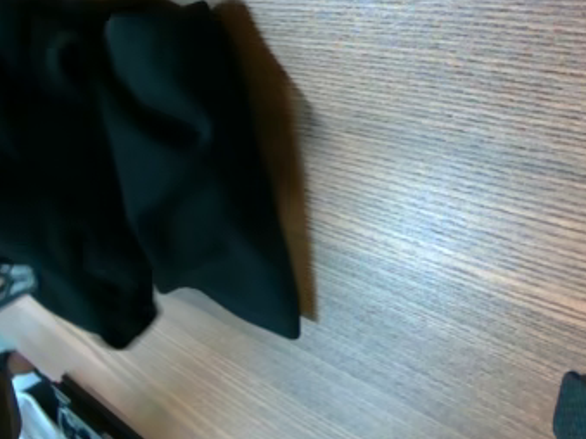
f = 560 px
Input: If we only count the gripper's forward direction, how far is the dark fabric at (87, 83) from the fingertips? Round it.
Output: 16 centimeters more.
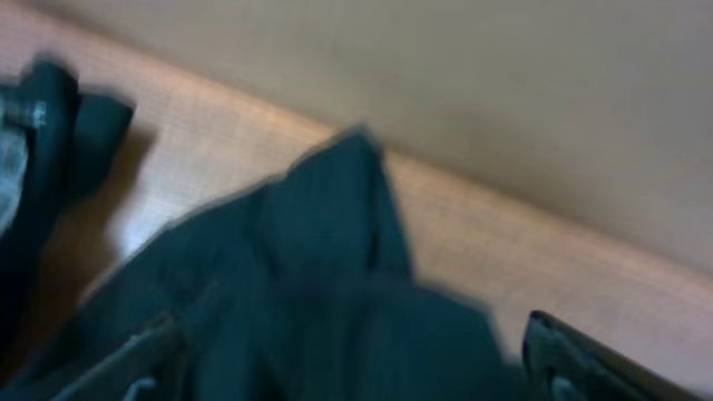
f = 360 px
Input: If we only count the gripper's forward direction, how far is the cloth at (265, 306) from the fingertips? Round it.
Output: 5 centimeters more.
